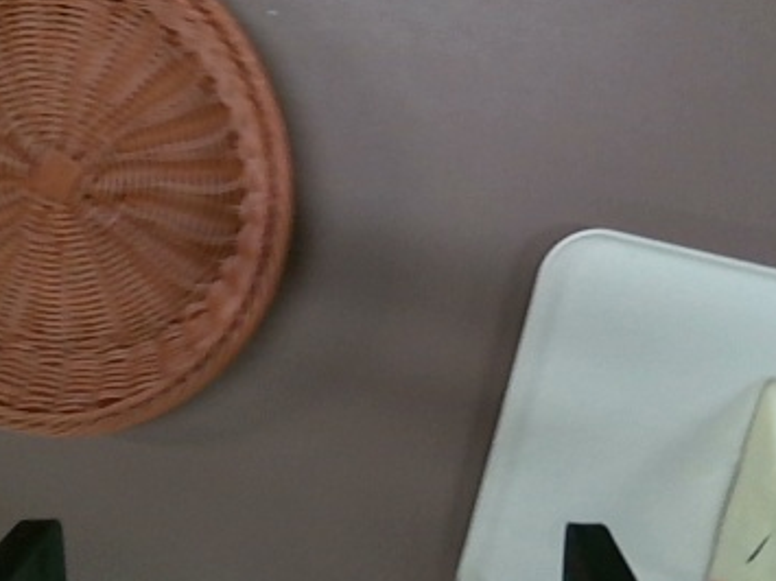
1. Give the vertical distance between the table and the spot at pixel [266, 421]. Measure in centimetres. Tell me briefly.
It's 0.0 centimetres up.
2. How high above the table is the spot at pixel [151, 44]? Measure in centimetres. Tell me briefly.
Its height is 1.7 centimetres.
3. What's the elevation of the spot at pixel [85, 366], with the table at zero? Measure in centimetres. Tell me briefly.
It's 2.5 centimetres up.
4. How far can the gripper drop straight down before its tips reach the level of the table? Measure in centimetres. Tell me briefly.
The tips are 35.6 centimetres up.
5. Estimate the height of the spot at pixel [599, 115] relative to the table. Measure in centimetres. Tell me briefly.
Its height is 0.0 centimetres.
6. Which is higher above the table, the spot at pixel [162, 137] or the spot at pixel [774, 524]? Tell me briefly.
It's the spot at pixel [774, 524].
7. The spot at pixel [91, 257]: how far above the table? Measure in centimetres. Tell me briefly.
It's 1.5 centimetres up.
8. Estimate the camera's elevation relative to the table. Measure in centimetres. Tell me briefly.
The camera is at 50.6 centimetres.
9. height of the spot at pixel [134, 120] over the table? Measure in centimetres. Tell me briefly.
It's 1.7 centimetres up.
